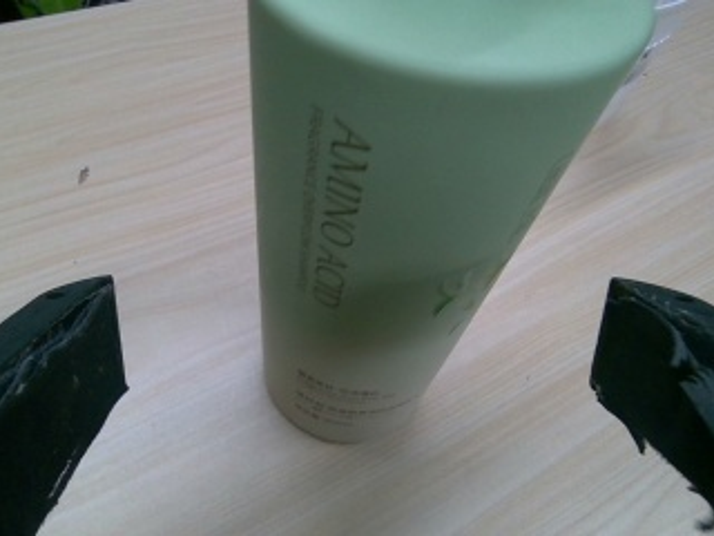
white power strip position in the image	Not visible.
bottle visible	Yes.
